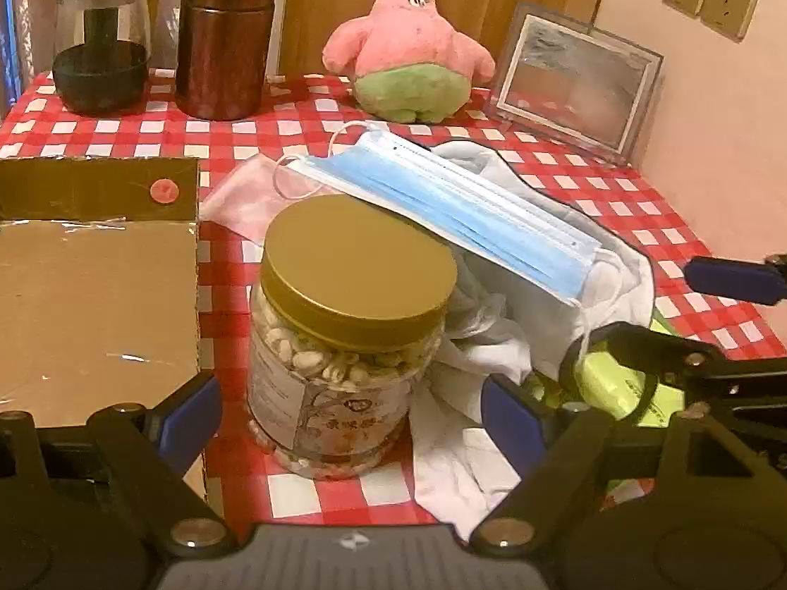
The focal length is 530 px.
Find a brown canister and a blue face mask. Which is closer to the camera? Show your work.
Brown canister: at (226, 34), depth ≈ 54.4 cm
Blue face mask: at (458, 220), depth ≈ 28.8 cm
Comparison: 28.8 < 54.4
Closer to the camera: blue face mask
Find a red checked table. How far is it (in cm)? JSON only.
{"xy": [635, 203], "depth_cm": 60.4}
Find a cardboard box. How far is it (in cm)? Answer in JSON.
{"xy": [35, 302], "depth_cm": 34.0}
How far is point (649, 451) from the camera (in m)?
0.081
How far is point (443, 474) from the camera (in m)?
0.283
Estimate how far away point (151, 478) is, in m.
0.072
